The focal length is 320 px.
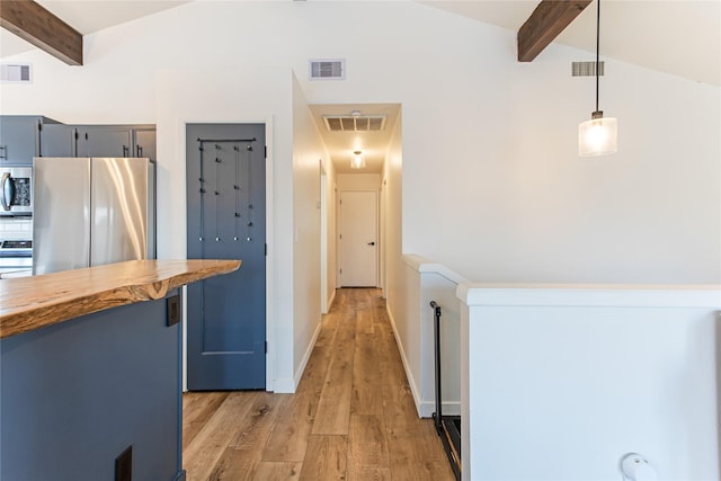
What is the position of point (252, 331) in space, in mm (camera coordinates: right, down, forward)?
(-817, 693, 2426)

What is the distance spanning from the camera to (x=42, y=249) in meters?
2.28

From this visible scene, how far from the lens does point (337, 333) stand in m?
3.71

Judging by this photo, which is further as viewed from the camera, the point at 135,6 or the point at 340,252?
the point at 340,252

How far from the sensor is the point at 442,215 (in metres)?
2.92

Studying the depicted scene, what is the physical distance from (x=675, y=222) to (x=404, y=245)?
2416mm

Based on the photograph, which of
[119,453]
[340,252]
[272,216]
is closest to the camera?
[119,453]

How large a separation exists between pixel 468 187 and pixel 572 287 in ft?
6.16

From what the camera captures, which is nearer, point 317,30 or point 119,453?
point 119,453

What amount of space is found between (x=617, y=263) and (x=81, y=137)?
15.5 feet

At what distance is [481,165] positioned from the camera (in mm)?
2914

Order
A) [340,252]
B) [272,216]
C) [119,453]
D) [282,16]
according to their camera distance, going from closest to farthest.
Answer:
1. [119,453]
2. [272,216]
3. [282,16]
4. [340,252]

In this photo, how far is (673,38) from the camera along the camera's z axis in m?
2.47

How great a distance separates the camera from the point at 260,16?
2.83 m

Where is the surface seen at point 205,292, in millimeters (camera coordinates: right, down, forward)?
(-1171, 392, 2416)

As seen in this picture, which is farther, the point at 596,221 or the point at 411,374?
the point at 596,221

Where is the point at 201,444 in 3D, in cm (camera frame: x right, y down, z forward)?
(-90, 115, 179)

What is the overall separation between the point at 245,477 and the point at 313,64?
3.05m

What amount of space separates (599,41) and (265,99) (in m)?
2.82

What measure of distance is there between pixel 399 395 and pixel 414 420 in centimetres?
30

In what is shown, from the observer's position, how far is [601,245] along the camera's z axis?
2891mm

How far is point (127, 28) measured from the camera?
9.43ft

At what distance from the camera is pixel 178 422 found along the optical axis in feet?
4.72
